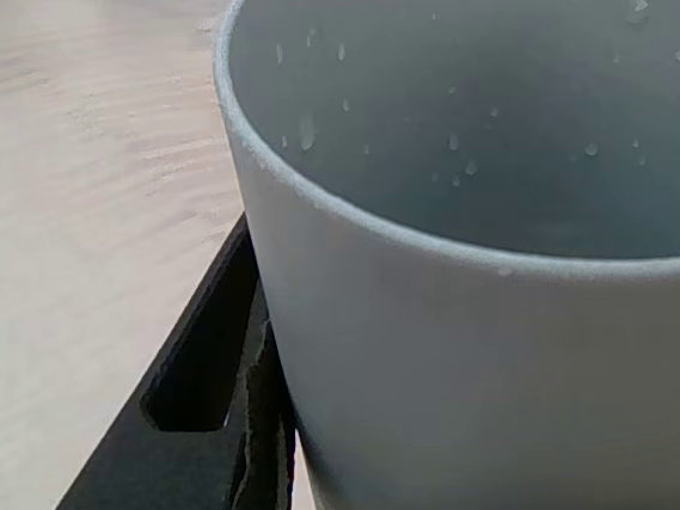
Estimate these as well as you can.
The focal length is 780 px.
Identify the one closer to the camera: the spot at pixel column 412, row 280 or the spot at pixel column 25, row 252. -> spot at pixel column 412, row 280
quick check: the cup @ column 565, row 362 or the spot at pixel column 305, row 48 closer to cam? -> cup @ column 565, row 362
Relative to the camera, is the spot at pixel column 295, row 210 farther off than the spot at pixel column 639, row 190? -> no
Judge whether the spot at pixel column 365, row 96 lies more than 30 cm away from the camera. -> no
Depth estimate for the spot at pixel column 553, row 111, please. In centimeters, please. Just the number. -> 11.9
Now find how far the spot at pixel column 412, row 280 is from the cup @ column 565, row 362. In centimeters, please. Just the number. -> 1.3
